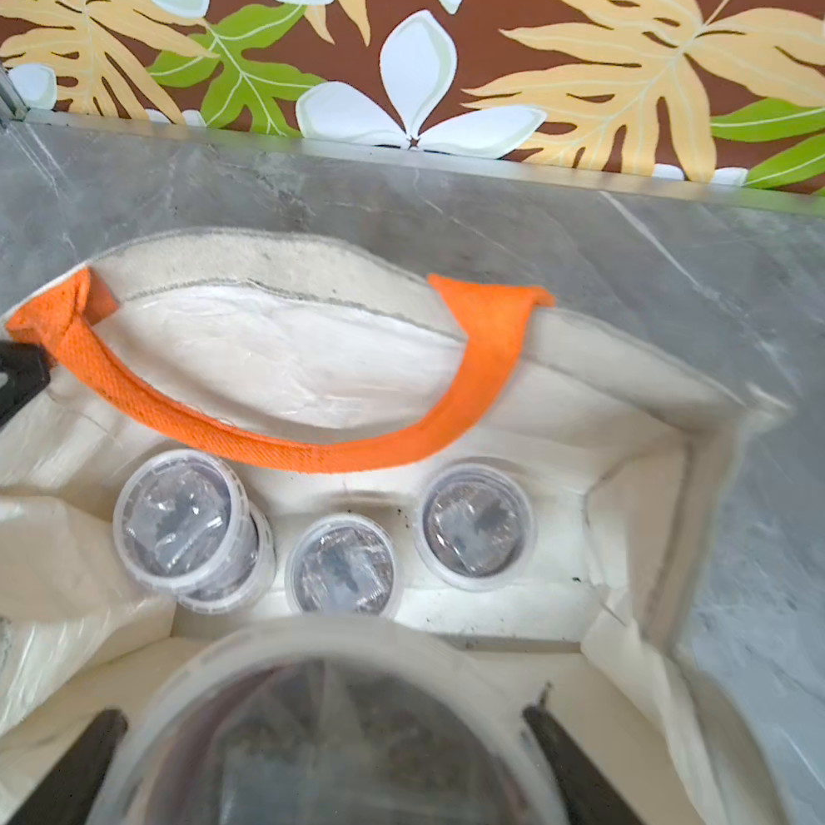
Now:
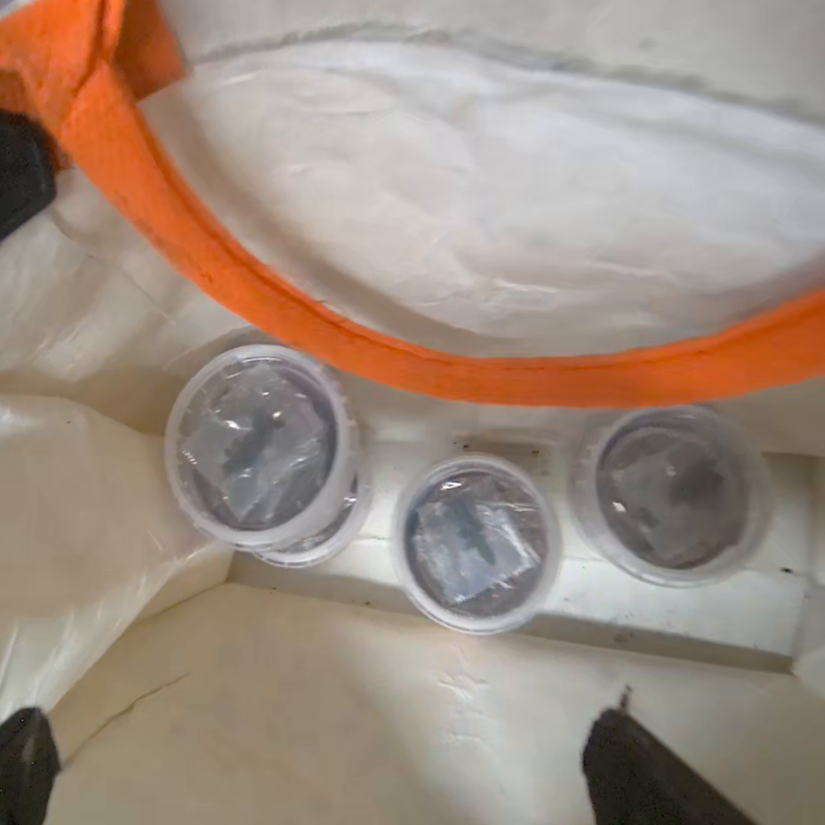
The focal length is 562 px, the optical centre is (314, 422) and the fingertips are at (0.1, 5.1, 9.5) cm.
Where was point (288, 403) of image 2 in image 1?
[199, 488]
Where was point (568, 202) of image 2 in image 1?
[332, 355]
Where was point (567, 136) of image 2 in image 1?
[320, 325]
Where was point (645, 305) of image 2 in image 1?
[406, 404]
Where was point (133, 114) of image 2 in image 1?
[92, 335]
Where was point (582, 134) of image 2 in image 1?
[326, 324]
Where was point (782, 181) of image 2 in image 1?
[413, 345]
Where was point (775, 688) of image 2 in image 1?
[570, 663]
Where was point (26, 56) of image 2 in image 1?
[38, 320]
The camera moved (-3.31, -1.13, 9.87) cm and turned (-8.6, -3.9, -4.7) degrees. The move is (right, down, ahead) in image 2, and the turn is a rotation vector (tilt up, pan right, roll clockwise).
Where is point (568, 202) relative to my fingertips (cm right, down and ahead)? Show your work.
Match in image 1: (332, 355)
Lens distortion: small
With the camera's turn undone = (332, 355) rotated by (8.6, 3.9, 4.7) degrees = (381, 270)
Shift in x = 381 - 568 = -187 px
Pixels from centre = 381 - 314 = 67 px
Depth = (focal length * move right - pixels from centre * move ahead) / shift = (562 * (-3.31) - 67 * 9.87) / (-187) = (-1860.22 - 661.29) / (-187) = -2521.51 / (-187) = 13.5 cm
Right of the camera ≈ 6.1 cm
Down from the camera ≈ -4.9 cm
Offset = (right, down, depth) - fingertips = (6.1, -4.9, 13.5) - (0.1, 5.1, 9.5) = (6.0, -10.0, 4.0) cm
Between the fingers? no
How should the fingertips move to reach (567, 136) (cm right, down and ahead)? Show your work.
Match in image 1: (320, 325)
Lens distortion: small
With the camera's turn undone = (320, 325) rotated by (8.6, 3.9, 4.7) degrees = (371, 237)
Shift in x = 371 - 567 = -196 px
Pixels from centre = 371 - 314 = 57 px
Depth = (focal length * move right - pixels from centre * move ahead) / shift = (562 * (-3.31) - 57 * 9.87) / (-196) = (-1860.22 - 562.59) / (-196) = -2422.81 / (-196) = 12.4 cm
Right of the camera ≈ 5.5 cm
Down from the camera ≈ -5.8 cm
Offset = (right, down, depth) - fingertips = (5.5, -5.8, 12.4) - (0.1, 5.1, 9.5) = (5.4, -10.9, 2.9) cm
Between the fingers? no
